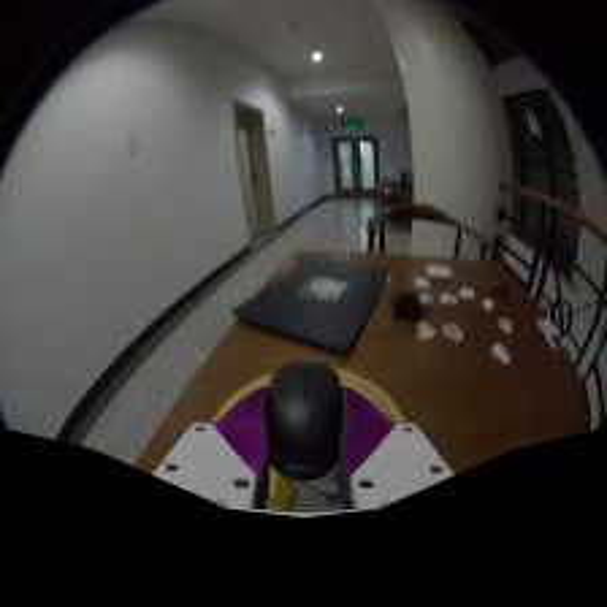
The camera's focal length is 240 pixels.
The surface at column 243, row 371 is 0 centimeters above the table.
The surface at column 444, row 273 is 2 centimeters above the table.
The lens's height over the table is 25 centimeters.
